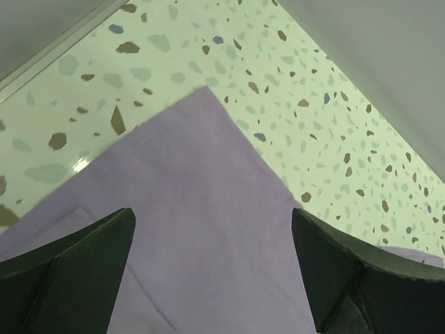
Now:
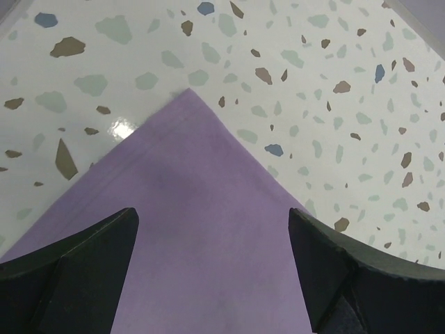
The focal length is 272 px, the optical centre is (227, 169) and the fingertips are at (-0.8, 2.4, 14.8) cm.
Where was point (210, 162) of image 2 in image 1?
[218, 138]
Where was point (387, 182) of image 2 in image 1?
[335, 171]
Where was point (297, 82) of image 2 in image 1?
[275, 95]
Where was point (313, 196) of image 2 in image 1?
[286, 173]
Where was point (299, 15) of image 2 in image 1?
[275, 54]
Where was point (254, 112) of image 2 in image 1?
[247, 109]
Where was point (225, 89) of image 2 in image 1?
[229, 91]
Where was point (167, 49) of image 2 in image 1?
[192, 60]
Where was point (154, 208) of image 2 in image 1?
[177, 164]
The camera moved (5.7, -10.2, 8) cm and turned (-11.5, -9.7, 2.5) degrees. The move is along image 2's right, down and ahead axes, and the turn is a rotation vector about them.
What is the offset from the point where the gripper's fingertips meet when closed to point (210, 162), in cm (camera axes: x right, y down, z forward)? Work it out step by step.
In image 1: (218, 138)
Lens distortion: small
Without the rotation = (218, 138) rotated by (11.5, 9.7, -2.5) degrees = (262, 79)
Shift in y = 79 - 162 = -83 px
Pixels from centre = 79 - 169 = -90 px
Depth = (focal length * move down - pixels from centre * move ahead) / shift = (272 * (-10.2) - (-90) * 8) / (-83) = (-2774.4 - (-720)) / (-83) = -2054.4 / (-83) = 24.8 cm
Right of the camera = (x - centre x) * depth / focal length = (210 - 227) * 24.8 / 272 = -1.6 cm
Down from the camera = (y - centre y) * depth / focal length = (162 - 169) * 24.8 / 272 = -0.6 cm
From the fingertips = (right, down, depth) - fingertips = (-1.6, -0.6, 24.8) - (-0.8, 2.4, 14.8) = (-0.8, -3.0, 10.0) cm
Would closing now pinch that exact spot? no
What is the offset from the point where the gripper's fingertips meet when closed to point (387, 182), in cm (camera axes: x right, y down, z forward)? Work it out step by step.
In image 1: (335, 171)
Lens distortion: small
Without the rotation = (335, 171) rotated by (11.5, 9.7, -2.5) degrees = (395, 107)
Shift in y = 107 - 182 = -75 px
Pixels from centre = 107 - 169 = -62 px
Depth = (focal length * move down - pixels from centre * move ahead) / shift = (272 * (-10.2) - (-62) * 8) / (-75) = (-2774.4 - (-496)) / (-75) = -2278.4 / (-75) = 30.4 cm
Right of the camera ≈ 18.2 cm
Down from the camera ≈ 1.5 cm
From the fingertips = (right, down, depth) - fingertips = (18.2, 1.5, 30.4) - (-0.8, 2.4, 14.8) = (19.0, -0.9, 15.6) cm
Would closing now pinch that exact spot? no
